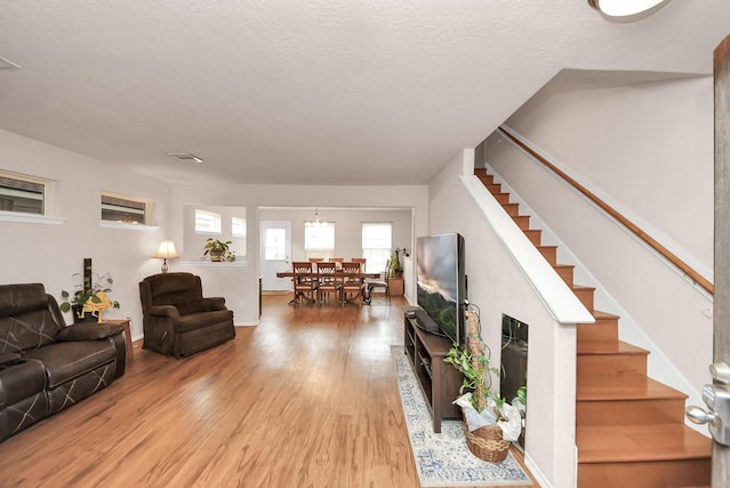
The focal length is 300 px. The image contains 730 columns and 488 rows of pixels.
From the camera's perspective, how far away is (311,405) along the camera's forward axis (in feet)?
8.31

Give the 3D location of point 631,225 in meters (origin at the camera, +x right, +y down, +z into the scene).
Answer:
(1.85, -0.13, 2.09)

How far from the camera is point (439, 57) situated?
1.54 metres

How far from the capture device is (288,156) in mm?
3345

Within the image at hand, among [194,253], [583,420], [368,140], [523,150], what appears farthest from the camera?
[194,253]

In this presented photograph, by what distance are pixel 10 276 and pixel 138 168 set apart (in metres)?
1.77

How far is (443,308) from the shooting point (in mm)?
2587

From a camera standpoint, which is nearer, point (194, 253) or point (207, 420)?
point (207, 420)

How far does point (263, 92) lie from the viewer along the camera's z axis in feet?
6.32

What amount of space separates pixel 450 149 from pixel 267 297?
246 inches

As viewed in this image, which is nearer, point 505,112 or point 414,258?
point 505,112

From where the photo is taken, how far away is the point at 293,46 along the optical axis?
57.2 inches

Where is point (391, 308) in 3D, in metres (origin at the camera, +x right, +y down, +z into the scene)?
(0.57, 1.38, 6.51)

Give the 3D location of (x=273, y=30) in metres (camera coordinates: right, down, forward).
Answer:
(-0.41, -0.95, 1.34)

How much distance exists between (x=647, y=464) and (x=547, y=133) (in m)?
2.73

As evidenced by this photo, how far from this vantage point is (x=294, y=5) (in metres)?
1.19

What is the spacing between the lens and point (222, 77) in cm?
175

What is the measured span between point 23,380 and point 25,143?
7.35ft

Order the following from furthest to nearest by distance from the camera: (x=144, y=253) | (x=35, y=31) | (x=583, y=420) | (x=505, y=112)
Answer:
(x=144, y=253)
(x=505, y=112)
(x=583, y=420)
(x=35, y=31)

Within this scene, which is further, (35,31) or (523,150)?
(523,150)

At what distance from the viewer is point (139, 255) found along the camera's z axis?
430cm

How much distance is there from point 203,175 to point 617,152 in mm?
4661

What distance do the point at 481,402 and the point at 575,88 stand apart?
99.7 inches
